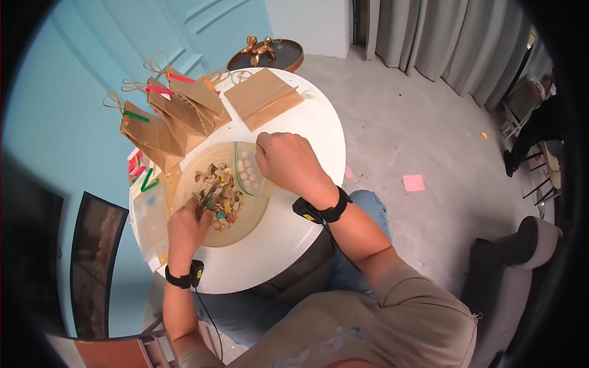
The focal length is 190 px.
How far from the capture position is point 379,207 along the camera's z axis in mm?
450

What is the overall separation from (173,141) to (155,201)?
0.749 ft

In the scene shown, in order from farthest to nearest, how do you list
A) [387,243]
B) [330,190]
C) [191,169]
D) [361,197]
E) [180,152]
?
[180,152], [191,169], [361,197], [387,243], [330,190]

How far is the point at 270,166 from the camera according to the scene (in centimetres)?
29.7

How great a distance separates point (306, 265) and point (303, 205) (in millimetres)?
796

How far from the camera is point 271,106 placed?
1.955 feet

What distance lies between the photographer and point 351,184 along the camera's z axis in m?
1.092

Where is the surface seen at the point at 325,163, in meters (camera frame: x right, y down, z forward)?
(0.101, -0.041, 0.495)

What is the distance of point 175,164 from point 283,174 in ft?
1.657

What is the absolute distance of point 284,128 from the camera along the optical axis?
567 mm

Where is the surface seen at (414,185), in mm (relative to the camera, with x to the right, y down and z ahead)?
(799, 43, 994)

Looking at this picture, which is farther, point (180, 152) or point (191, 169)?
point (180, 152)

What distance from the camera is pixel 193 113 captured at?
607mm

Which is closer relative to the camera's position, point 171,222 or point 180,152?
point 171,222

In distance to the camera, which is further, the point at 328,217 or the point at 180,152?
the point at 180,152

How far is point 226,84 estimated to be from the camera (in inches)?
28.26

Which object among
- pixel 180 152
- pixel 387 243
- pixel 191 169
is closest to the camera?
pixel 387 243

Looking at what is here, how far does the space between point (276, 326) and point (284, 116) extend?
617 millimetres

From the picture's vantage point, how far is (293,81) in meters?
0.645

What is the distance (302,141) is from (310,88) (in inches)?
16.02

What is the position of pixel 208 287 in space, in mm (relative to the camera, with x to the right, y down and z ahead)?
(-217, 298, 423)

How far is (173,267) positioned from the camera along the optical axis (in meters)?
0.317

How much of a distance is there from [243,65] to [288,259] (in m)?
1.218
